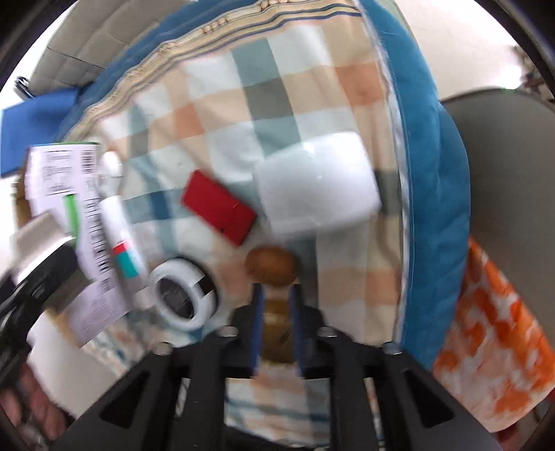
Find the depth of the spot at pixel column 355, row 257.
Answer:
Around 129 millimetres
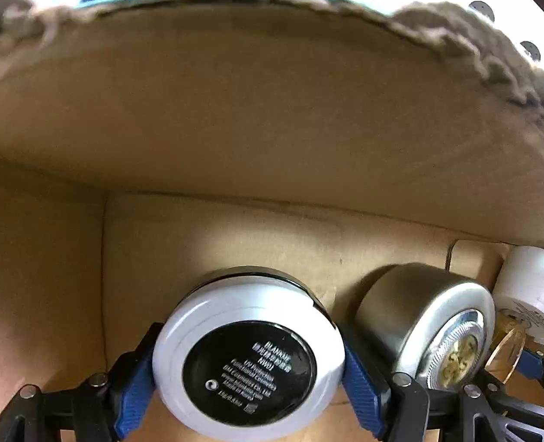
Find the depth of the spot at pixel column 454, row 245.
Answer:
Around 121 millimetres
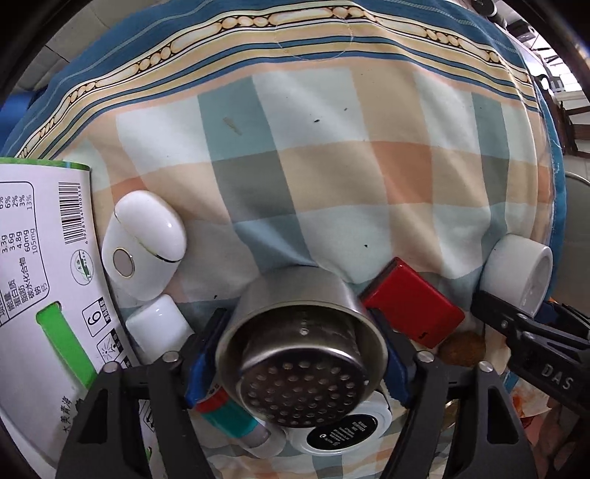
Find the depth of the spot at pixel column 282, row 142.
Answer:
Around 89 millimetres
